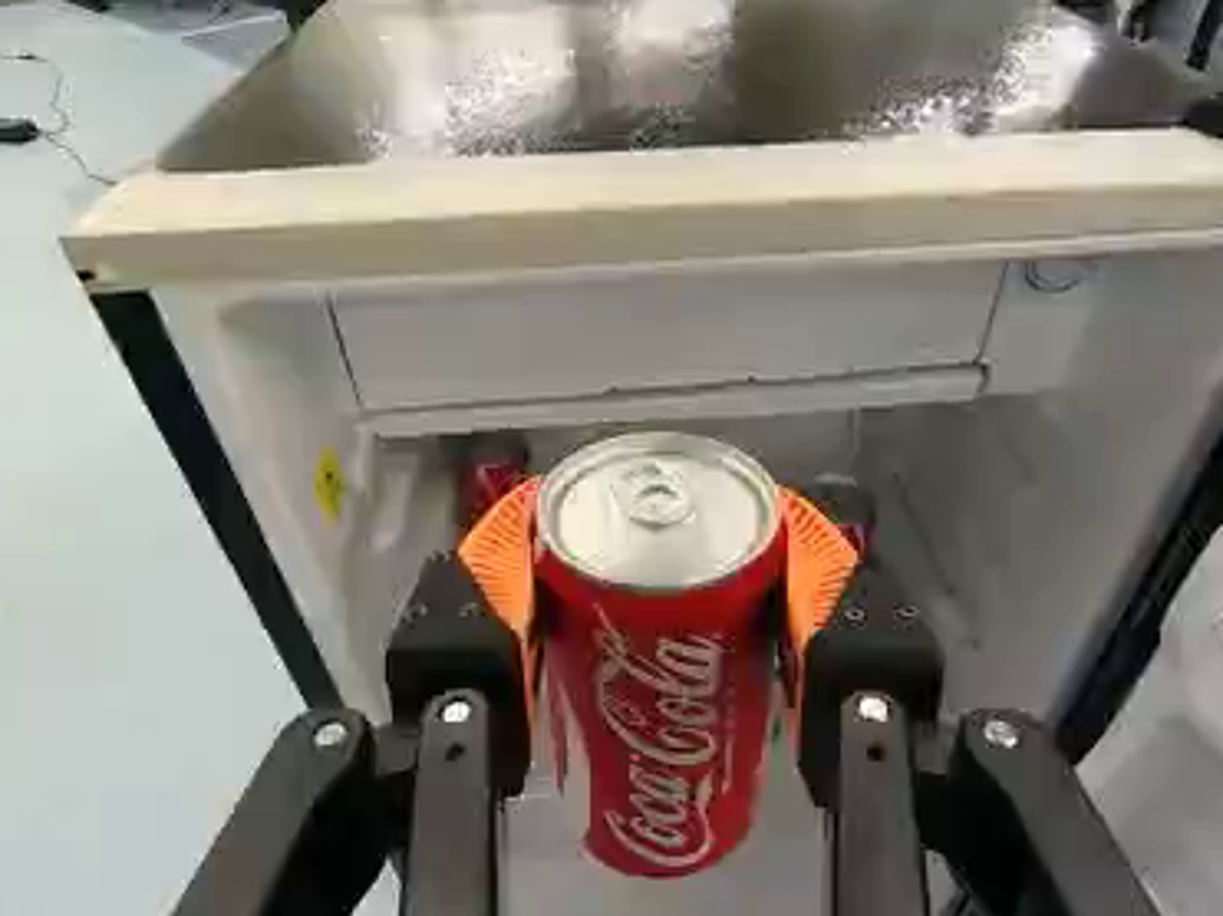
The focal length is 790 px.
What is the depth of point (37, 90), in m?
3.028
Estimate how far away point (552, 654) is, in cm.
18.0
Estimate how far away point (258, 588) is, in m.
0.353
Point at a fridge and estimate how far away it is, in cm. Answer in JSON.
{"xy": [927, 242], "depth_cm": 27.6}
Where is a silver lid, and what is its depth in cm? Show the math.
Location: (647, 512)
Edges: (538, 512), (779, 512)
Apparent span = 779 - 538 = 241 px
True span ≈ 5.3 cm
Distance from the camera = focal length × true span / apparent span = 790 × 5.3 / 241 = 17.4 cm
